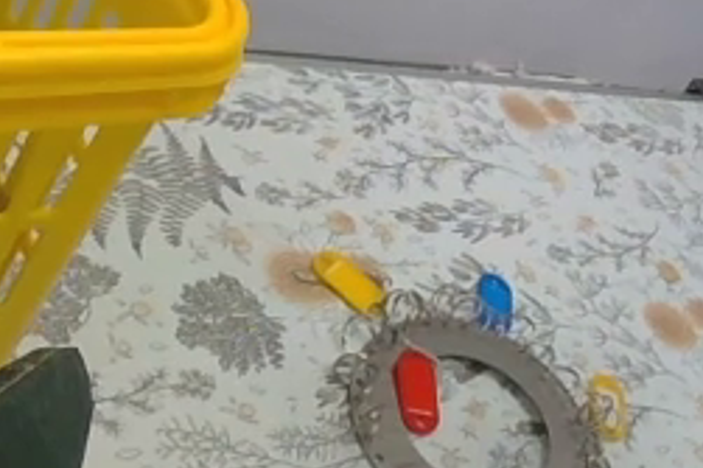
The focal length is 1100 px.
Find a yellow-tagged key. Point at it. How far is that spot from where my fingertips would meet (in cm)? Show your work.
Where the fingertips would meet: pixel (404, 378), depth ~ 14.9 cm
Yellow-tagged key: pixel (334, 270), depth ~ 60.5 cm
Ahead = object depth - fingertip depth = 60.5 - 14.9 = 45.6 cm
Right of the fingertips ~ -4.3 cm
Down from the fingertips ~ -0.4 cm
Distance = sqrt(ahead**2 + right**2 + down**2) = sqrt(45.6**2 + (-4.3)**2 + (-0.4)**2) = 45.8 cm
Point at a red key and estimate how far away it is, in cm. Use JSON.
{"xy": [415, 374], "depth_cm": 57.7}
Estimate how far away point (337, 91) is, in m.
0.734
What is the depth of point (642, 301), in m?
0.728
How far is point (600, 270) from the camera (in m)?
0.729
